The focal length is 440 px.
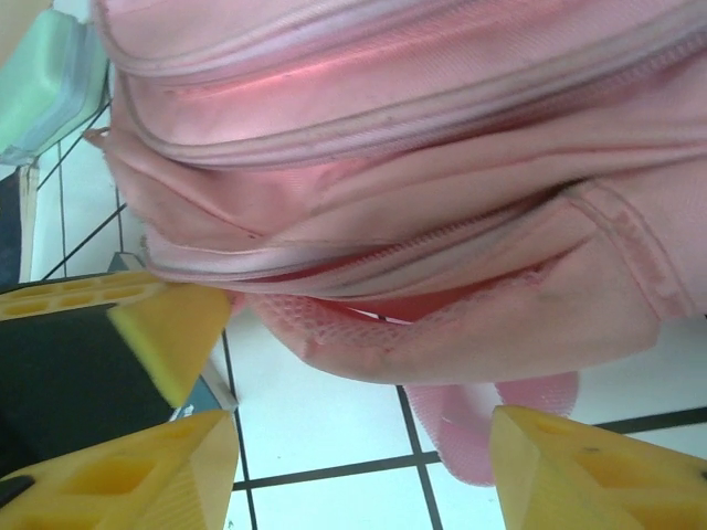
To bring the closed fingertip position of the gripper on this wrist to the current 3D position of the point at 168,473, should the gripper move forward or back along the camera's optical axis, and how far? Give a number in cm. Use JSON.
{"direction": "back", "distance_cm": 2.8}

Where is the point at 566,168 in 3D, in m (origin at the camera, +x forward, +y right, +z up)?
(0.082, 0.040, 0.019)

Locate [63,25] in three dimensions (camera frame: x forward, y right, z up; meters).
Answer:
(0.336, -0.225, 0.189)

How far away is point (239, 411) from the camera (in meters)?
0.221

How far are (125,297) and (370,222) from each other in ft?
0.245

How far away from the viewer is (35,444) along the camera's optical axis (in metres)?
0.105

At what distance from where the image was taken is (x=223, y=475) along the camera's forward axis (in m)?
0.087

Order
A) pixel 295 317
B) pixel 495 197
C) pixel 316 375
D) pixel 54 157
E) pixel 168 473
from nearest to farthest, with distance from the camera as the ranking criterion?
pixel 168 473, pixel 495 197, pixel 295 317, pixel 316 375, pixel 54 157

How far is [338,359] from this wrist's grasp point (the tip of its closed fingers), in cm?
2.2

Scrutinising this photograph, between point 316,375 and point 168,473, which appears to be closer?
point 168,473

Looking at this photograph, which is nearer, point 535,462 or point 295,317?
point 535,462

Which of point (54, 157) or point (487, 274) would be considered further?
point (54, 157)

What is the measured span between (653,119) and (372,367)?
0.245 ft

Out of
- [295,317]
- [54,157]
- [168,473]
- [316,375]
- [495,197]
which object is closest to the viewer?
[168,473]

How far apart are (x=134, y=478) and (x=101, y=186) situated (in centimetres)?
33.6

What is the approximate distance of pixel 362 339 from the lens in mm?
107

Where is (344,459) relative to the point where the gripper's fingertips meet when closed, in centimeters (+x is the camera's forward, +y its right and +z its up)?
(8.7, -0.6, -4.4)

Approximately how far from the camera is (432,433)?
0.156m

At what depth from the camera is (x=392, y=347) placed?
0.330ft

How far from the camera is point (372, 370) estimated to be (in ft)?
0.340

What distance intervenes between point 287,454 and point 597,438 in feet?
0.508

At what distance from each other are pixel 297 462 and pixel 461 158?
158 millimetres

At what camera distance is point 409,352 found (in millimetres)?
98

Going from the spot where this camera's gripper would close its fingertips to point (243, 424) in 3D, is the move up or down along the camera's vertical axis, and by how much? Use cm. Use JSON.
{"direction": "down", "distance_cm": 4.3}

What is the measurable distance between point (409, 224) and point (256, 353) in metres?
0.144

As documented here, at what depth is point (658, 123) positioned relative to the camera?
77 millimetres

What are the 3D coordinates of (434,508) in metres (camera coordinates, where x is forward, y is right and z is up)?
(0.154, 0.029, -0.085)
